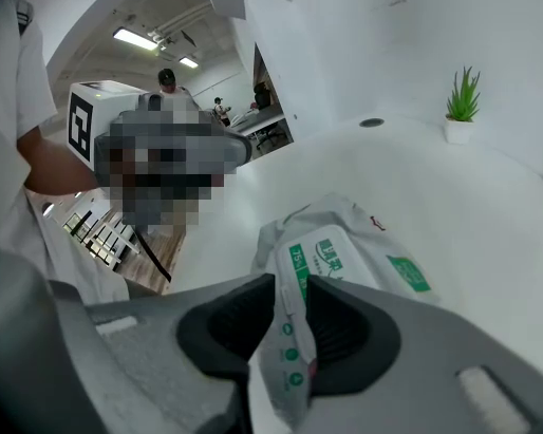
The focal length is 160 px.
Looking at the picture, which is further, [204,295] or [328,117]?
[328,117]

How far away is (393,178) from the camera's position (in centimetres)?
18.9

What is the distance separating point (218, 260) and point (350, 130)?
1.396ft

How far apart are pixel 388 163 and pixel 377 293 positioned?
23.6cm

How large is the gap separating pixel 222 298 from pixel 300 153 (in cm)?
37.1

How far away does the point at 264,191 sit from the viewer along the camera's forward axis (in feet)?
1.046

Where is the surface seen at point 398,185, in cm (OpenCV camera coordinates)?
(17.7, -4.1, 17.8)

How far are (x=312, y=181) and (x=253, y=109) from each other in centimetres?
189.8

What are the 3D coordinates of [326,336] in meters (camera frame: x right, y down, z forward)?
(0.031, 0.074, 0.083)

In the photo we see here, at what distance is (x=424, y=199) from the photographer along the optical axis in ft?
0.478

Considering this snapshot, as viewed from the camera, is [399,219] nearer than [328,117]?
Yes

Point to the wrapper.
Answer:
[294,350]

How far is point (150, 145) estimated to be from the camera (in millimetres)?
109

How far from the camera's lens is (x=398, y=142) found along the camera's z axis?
233mm

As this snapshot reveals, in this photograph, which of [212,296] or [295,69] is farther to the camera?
[295,69]

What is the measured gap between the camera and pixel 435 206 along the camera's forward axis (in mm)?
132

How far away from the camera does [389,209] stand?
16.5cm

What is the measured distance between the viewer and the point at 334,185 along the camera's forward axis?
24.0 cm
